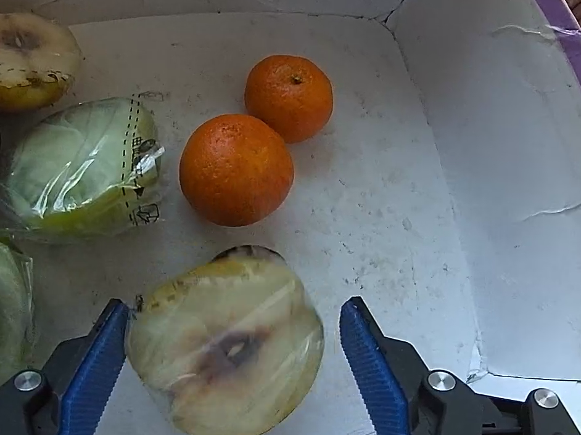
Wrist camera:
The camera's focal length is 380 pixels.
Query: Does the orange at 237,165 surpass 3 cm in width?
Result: yes
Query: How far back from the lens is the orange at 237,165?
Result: 13.1 cm
